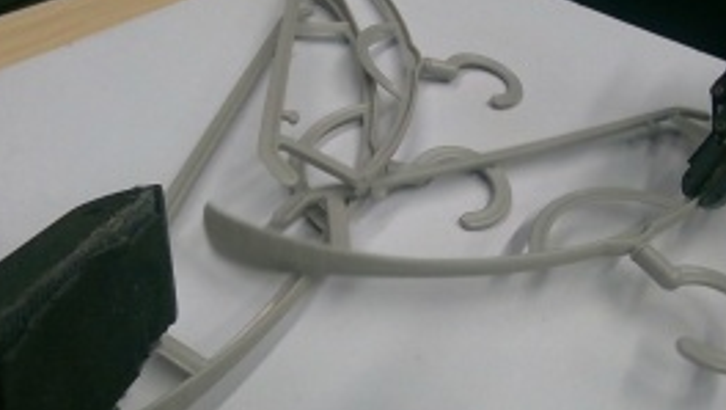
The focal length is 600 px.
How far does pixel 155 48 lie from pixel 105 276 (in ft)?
1.345

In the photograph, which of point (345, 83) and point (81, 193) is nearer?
point (81, 193)

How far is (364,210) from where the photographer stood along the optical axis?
13.82 inches

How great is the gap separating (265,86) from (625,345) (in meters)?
0.288

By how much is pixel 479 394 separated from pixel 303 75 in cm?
26.7

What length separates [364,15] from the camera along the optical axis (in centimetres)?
52.4

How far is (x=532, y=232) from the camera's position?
1.141 feet

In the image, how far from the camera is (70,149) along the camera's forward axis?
360 millimetres

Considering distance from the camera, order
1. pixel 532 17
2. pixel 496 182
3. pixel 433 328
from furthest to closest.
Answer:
pixel 532 17 > pixel 496 182 > pixel 433 328

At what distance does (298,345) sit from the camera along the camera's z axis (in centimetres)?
28.3

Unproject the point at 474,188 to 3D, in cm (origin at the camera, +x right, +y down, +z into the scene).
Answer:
(7.1, -1.1, 37.4)

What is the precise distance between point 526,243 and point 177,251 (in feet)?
0.634

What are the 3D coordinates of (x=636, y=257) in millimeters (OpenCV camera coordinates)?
(157, 30, 331)

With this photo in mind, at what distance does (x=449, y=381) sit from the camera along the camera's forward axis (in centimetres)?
27.8

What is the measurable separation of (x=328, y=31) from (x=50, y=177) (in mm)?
234

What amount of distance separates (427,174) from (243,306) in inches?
5.50

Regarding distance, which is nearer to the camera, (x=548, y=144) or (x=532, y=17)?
(x=548, y=144)

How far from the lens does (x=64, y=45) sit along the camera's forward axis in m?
0.467

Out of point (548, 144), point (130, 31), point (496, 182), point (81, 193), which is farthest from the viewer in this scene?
point (130, 31)

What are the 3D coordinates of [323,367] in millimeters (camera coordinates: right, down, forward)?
(-17, 73, 277)

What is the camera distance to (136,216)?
7.9 cm

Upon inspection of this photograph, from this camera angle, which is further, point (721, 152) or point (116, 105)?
point (116, 105)

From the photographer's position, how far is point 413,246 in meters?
0.335
